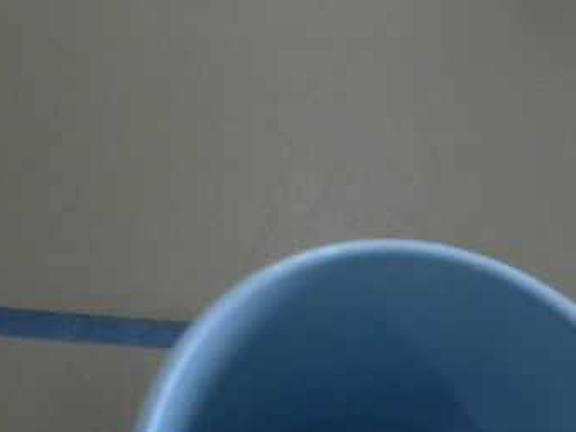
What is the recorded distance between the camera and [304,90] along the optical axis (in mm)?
333

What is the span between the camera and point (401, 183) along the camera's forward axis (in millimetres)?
301

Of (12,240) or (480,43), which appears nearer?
(12,240)

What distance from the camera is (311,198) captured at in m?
0.292

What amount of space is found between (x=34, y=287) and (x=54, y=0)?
168mm

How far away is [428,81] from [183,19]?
118mm

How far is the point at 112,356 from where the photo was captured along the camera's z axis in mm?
244

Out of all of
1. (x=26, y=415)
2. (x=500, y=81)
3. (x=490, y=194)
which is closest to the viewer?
(x=26, y=415)

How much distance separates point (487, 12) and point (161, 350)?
0.789ft

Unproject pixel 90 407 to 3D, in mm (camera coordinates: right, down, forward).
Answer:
(-57, 55, 233)

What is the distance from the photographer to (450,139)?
31.8 cm

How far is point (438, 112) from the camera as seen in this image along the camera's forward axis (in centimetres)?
32.9

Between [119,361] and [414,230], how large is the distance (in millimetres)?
113

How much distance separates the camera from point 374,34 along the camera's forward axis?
0.364m

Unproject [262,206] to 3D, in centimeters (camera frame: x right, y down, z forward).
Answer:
(-0.9, -0.4, 28.8)

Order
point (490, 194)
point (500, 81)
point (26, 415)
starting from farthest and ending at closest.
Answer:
point (500, 81), point (490, 194), point (26, 415)

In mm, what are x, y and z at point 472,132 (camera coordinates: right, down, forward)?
(77, -35, 322)

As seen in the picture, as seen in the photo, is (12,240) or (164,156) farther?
(164,156)

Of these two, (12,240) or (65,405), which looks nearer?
(65,405)

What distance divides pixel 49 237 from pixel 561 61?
0.240 metres

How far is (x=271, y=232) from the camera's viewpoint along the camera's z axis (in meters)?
0.280

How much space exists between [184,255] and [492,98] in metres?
0.156

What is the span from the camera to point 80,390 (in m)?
0.236
